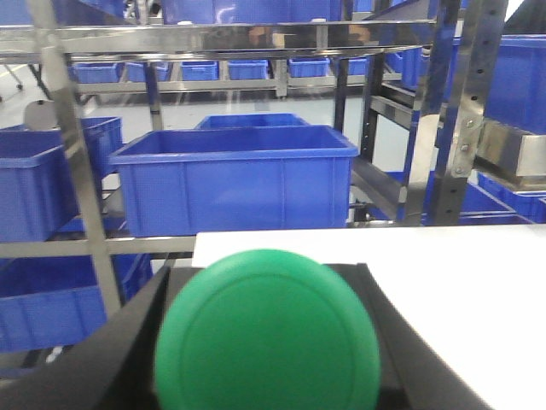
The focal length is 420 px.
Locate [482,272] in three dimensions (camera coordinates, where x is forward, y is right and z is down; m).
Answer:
(0.659, 0.342, 0.131)

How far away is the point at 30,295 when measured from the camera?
1.10 m

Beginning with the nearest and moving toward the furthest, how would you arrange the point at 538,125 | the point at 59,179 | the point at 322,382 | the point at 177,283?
the point at 322,382, the point at 177,283, the point at 538,125, the point at 59,179

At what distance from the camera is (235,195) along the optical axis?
81.5cm

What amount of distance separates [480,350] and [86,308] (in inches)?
37.27

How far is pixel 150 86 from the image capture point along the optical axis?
1395 millimetres

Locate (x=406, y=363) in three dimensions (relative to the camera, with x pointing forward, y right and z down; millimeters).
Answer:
(80, 27, 33)

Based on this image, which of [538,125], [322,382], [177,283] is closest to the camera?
[322,382]

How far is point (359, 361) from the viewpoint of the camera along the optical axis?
7.7 cm

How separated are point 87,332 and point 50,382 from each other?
1212mm

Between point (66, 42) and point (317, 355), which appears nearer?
point (317, 355)

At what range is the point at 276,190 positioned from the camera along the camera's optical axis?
2.672ft

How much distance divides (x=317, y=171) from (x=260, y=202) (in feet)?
0.41

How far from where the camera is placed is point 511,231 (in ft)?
2.47

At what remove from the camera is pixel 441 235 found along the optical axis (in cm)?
74.9

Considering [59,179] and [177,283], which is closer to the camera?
[177,283]

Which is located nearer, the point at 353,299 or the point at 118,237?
the point at 353,299

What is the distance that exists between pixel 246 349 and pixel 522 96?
2.976ft

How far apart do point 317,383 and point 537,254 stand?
2.497 ft

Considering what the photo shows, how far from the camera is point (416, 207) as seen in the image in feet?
2.79

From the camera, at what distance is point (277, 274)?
8.1 cm

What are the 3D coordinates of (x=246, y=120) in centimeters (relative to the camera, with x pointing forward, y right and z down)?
(152.2, -5.5, -24.4)

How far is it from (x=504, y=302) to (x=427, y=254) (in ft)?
0.44
